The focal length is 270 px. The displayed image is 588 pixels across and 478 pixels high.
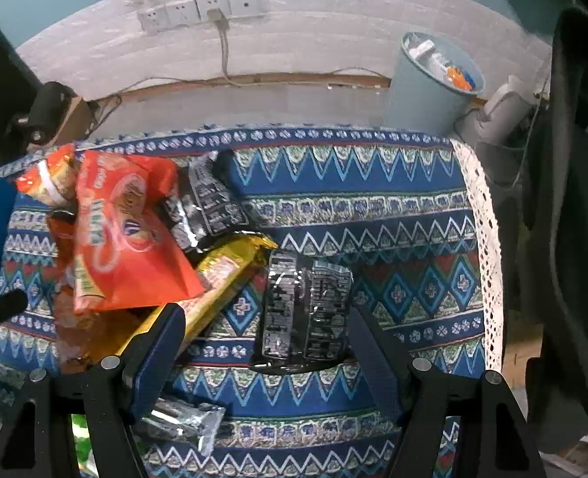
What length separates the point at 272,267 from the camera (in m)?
0.214

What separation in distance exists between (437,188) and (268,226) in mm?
182

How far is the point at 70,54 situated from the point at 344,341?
103.9 centimetres

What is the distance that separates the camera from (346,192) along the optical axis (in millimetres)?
261

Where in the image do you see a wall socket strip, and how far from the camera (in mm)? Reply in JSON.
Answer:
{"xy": [197, 12], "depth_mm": 499}

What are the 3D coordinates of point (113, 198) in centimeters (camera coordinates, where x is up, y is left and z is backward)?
(3.0, 13.0, -16.5)

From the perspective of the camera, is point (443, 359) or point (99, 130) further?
point (99, 130)

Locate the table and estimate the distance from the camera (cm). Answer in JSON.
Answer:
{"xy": [365, 174], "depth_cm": 25.8}

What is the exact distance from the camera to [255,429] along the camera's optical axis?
0.196m

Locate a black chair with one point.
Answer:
(586,131)

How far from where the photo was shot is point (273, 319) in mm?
209

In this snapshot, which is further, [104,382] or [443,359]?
[443,359]

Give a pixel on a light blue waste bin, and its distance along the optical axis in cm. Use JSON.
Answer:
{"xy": [432, 83], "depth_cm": 47.8}

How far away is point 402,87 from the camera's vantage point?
0.578 m

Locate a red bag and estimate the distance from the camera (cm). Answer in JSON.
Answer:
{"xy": [122, 236], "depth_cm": 16.4}

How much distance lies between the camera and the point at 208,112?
0.734 metres

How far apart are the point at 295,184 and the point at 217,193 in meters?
0.076

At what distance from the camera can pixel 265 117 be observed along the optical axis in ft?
2.408

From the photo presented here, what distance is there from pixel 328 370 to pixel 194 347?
0.122 metres

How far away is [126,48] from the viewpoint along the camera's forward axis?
55.2 centimetres

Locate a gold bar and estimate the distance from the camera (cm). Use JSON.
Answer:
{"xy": [215, 281], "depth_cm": 20.1}

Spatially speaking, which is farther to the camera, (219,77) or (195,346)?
(219,77)

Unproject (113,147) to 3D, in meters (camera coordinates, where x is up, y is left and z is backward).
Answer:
(0.105, 0.202, -0.247)
